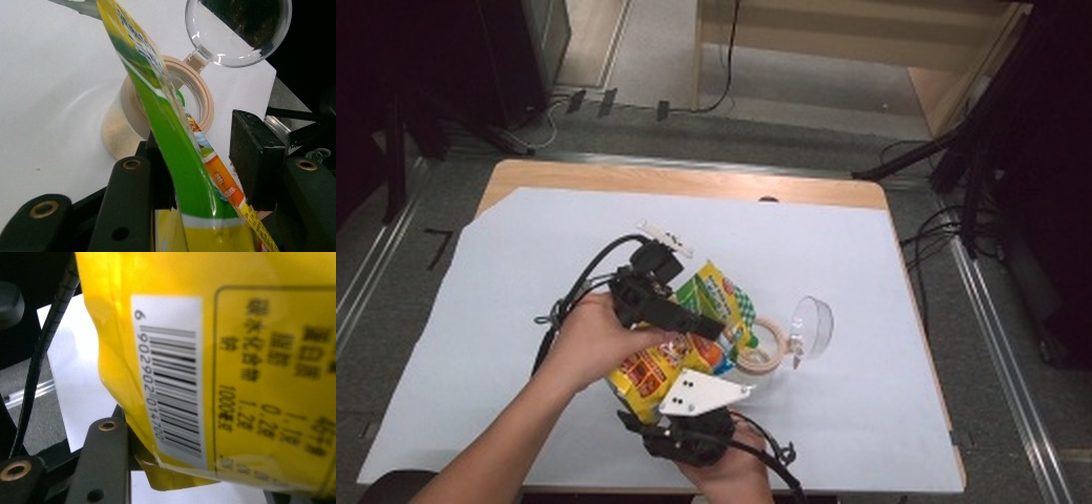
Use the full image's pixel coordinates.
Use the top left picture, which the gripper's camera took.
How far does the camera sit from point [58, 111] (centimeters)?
23.6 cm.
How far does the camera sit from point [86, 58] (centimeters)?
27.1 cm.
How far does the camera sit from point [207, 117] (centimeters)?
19.4 cm.
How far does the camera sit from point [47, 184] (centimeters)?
21.0 cm.
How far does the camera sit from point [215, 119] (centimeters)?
32.5 cm.
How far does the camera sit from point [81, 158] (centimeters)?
23.0 cm.
